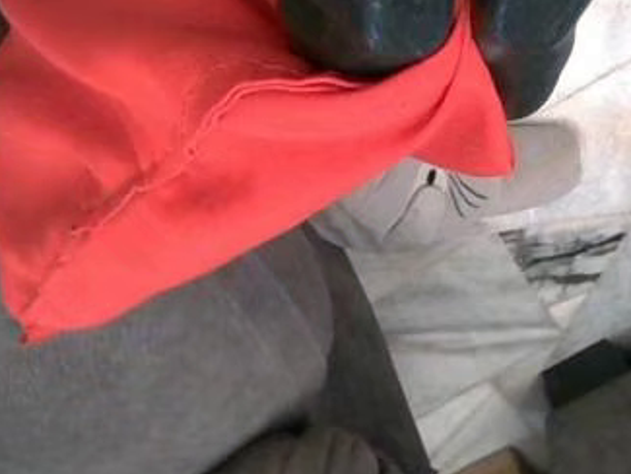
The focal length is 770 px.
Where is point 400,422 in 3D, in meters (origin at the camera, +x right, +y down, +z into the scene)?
(0.078, 0.164, 0.705)

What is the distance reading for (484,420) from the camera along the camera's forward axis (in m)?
1.326

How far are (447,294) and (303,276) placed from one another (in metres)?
0.565

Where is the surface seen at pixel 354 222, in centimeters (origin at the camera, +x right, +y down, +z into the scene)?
(4.0, -1.5, 76.8)

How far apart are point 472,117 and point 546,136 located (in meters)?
0.876

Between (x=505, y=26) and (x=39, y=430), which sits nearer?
(x=505, y=26)

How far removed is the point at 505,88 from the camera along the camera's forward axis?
8.0 centimetres

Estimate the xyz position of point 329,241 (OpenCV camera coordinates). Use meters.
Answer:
(0.016, 0.004, 0.809)

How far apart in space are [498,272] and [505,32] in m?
1.054

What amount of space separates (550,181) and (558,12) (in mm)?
895

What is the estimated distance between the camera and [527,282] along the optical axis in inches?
44.10

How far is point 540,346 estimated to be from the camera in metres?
1.224

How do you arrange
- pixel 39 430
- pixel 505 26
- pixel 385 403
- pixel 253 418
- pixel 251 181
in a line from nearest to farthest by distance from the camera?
pixel 505 26 < pixel 251 181 < pixel 39 430 < pixel 253 418 < pixel 385 403

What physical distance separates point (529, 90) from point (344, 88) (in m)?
0.020

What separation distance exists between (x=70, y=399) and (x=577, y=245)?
2.711 feet

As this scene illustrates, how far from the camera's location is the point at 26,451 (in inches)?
17.82

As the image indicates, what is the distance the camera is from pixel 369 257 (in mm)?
1026

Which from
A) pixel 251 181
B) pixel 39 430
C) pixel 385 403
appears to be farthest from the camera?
pixel 385 403

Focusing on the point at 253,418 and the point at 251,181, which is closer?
the point at 251,181

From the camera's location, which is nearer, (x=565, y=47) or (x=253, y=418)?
(x=565, y=47)

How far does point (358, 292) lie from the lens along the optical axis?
82.1 cm

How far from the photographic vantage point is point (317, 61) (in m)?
0.080

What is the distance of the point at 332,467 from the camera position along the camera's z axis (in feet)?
1.615
